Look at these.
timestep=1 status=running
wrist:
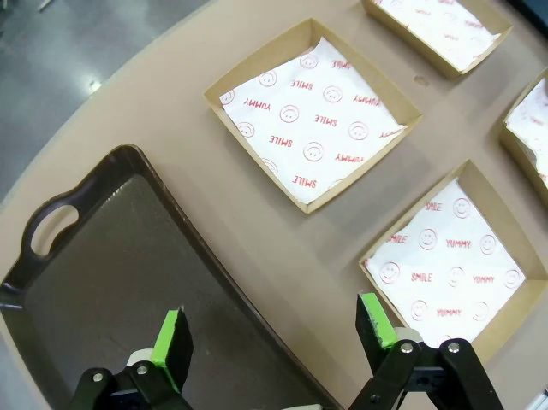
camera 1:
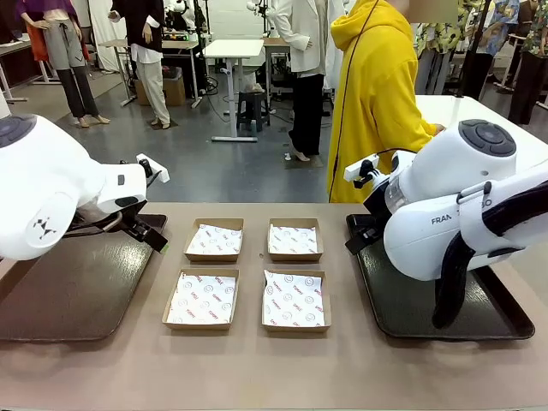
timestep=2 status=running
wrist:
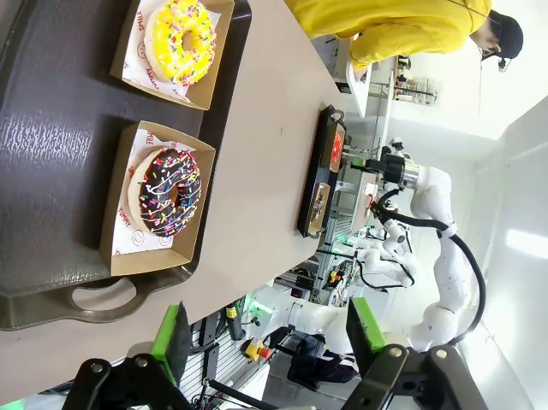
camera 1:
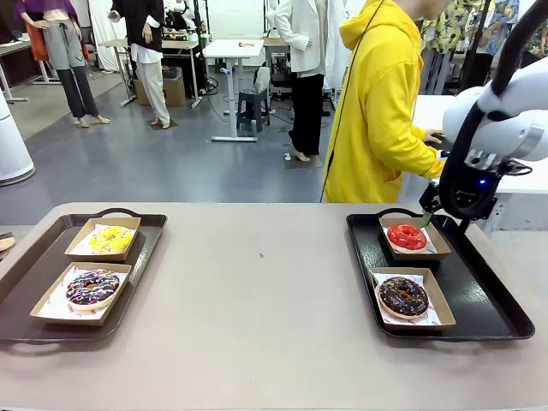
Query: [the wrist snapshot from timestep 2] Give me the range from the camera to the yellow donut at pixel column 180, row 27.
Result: 252 mm.
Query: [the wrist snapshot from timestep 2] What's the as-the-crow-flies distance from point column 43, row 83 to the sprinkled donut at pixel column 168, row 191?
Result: 159 mm.
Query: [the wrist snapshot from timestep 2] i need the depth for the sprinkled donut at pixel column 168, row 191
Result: 293 mm.
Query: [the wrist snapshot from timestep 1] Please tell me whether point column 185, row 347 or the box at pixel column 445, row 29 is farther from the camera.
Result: The box at pixel column 445, row 29.
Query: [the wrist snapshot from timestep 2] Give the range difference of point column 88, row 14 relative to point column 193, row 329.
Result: -558 mm.
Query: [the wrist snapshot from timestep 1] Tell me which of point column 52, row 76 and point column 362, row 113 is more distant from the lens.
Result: Point column 52, row 76.
